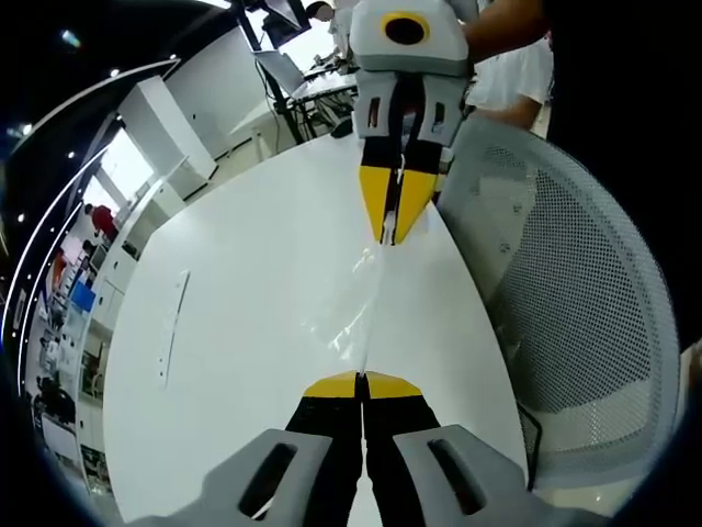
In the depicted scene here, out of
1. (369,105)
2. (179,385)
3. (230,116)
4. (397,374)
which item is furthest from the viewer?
(230,116)

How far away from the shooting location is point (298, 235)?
1.363 ft

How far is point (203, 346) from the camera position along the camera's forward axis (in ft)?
1.092

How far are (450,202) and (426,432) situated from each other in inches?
13.05

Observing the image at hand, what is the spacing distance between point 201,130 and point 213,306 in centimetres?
484.6

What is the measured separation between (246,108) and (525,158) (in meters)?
4.682

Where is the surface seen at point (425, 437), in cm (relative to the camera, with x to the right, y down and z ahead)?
(2.0, 5.1, 5.2)

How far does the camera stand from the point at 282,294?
34.7cm

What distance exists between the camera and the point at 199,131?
3241 mm

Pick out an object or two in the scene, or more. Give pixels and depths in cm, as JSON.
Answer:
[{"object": "white worktop", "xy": [241, 329], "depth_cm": 33.0}]

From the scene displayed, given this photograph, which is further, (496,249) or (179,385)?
(179,385)

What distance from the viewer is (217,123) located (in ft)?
10.703

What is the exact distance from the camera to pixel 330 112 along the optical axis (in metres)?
1.568

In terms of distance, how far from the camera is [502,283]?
0.245 metres

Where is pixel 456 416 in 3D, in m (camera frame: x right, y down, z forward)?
(0.104, 0.157, 0.184)

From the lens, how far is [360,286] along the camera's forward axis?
314 mm

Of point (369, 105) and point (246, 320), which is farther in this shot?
point (246, 320)

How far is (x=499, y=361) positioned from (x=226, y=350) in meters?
0.386
